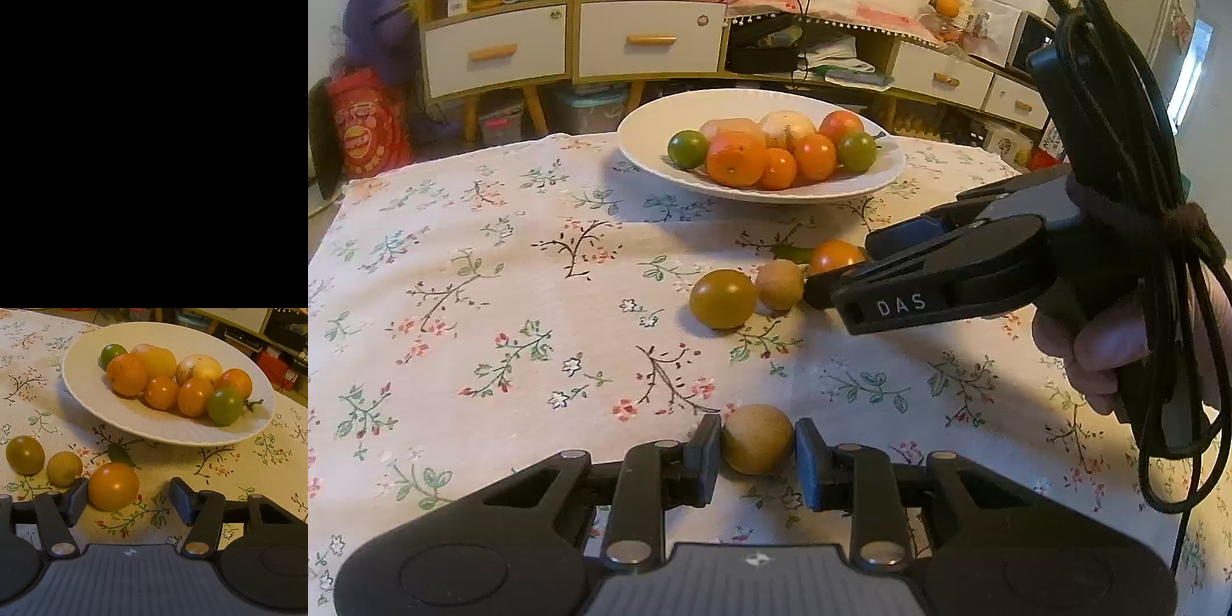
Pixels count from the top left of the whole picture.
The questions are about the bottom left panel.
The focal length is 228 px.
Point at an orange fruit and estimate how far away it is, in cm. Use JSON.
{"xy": [113, 485], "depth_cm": 13.9}
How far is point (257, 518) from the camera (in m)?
0.066
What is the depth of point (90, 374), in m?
0.205
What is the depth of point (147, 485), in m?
0.167
